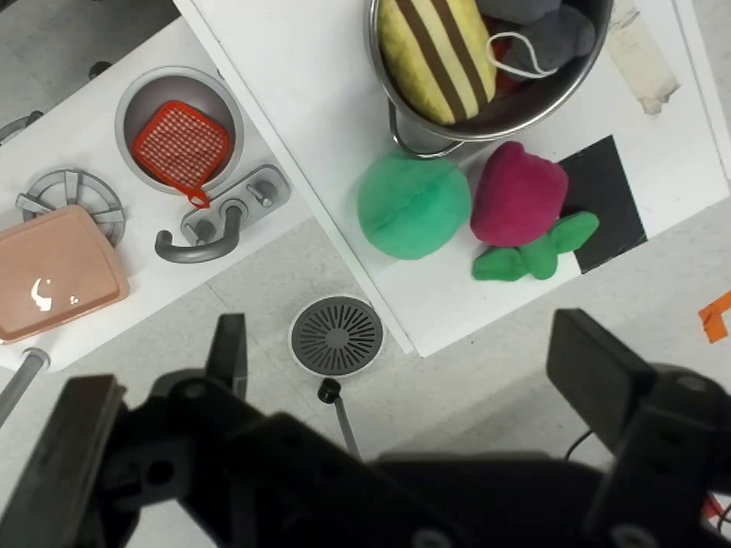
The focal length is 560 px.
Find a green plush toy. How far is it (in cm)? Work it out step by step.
Location: (505, 263)
Endpoints: (479, 279), (595, 231)
Apparent span = √((595 − 479)² + (279 − 231)²) = 126 px
Actual span ≈ 8.4 cm
Distance = focal length × actual span ÷ apparent span = 560 × 8.4 ÷ 126 = 37.3 cm
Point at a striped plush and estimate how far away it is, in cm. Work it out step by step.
Location: (434, 36)
Endpoints: (387, 62), (489, 62)
Apparent span = 489 − 387 = 102 px
Actual span ≈ 5.3 cm
Distance = focal length × actual span ÷ apparent span = 560 × 5.3 ÷ 102 = 29.1 cm
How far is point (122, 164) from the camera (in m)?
0.728
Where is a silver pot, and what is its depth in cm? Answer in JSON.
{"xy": [512, 113], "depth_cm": 32.0}
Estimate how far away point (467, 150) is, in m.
0.365
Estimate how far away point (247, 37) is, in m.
0.327
